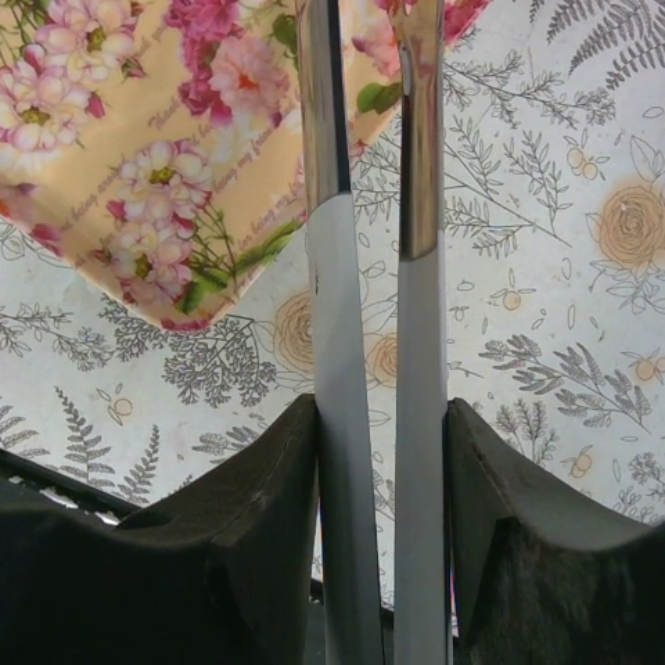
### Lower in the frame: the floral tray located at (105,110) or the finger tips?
The finger tips

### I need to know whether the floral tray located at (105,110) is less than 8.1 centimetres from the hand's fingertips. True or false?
False

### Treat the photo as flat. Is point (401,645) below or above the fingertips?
Below

